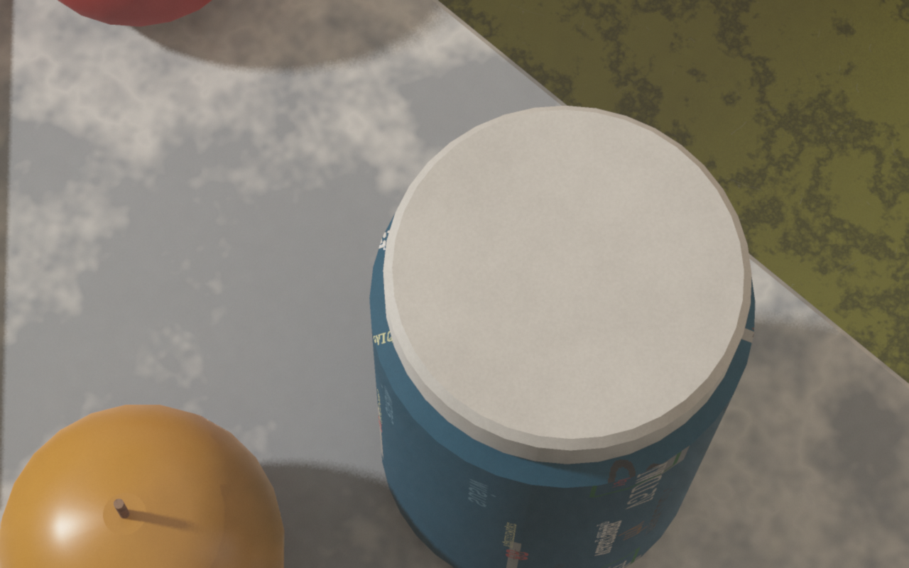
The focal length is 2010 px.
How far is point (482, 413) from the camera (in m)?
0.434
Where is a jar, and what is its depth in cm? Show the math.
Pixel: (555, 339)
Edges: (372, 336), (753, 336)
Apparent span = 753 − 372 = 381 px
Real span ≈ 8.7 cm
Depth = focal length × real span ÷ apparent span = 2010 × 8.7 ÷ 381 = 45.9 cm
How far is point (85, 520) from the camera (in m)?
0.498
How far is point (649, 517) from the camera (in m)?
0.507
